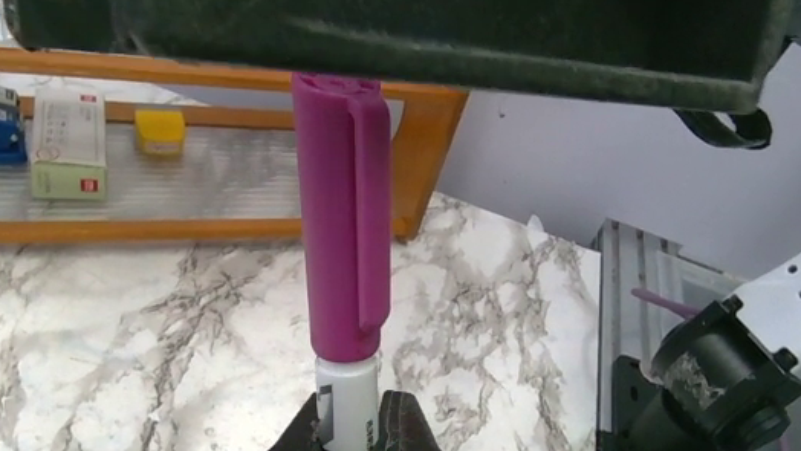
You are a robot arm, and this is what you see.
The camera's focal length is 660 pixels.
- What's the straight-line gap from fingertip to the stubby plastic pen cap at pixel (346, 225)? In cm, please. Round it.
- Approximately 7 cm.
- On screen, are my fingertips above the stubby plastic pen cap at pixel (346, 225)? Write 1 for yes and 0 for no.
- 0.
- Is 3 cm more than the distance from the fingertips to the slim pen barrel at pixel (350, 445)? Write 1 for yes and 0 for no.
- 0
